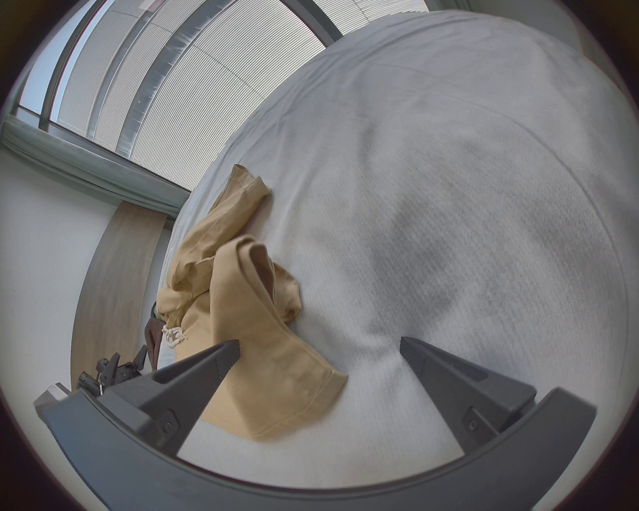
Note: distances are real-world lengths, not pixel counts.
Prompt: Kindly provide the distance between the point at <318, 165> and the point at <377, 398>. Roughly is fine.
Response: Approx. 20cm.

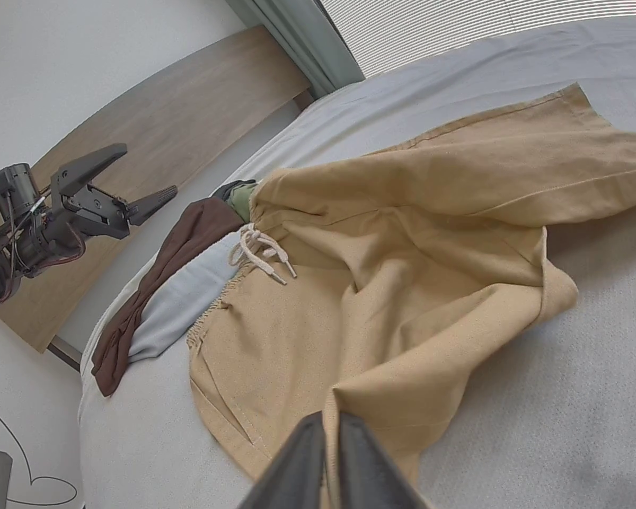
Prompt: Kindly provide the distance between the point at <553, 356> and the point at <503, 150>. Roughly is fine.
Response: Approx. 11cm.

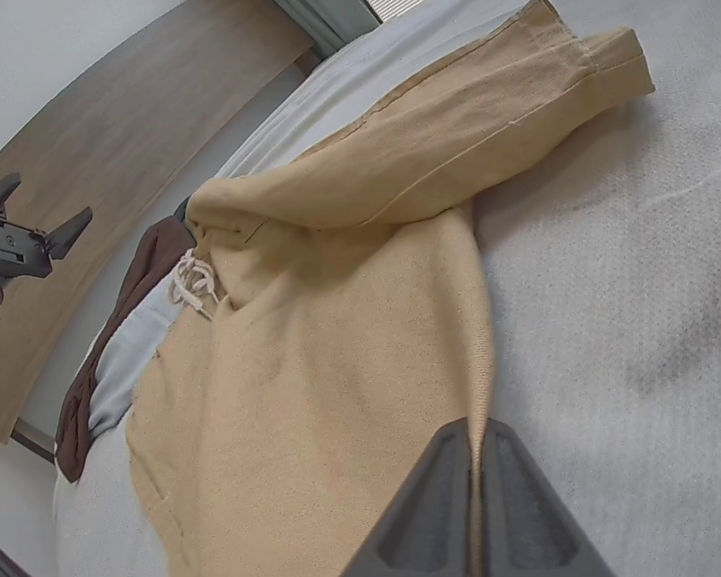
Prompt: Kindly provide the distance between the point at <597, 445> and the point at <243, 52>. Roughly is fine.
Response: Approx. 135cm.

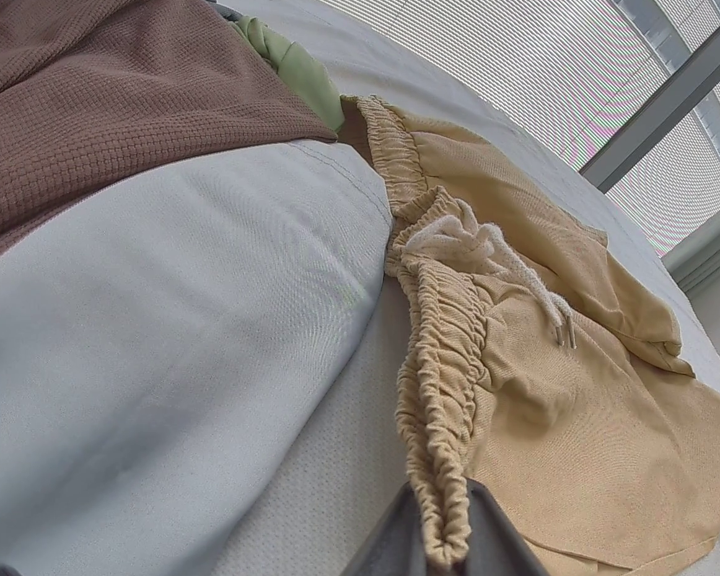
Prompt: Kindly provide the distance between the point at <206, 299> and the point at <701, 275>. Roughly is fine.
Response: Approx. 225cm.

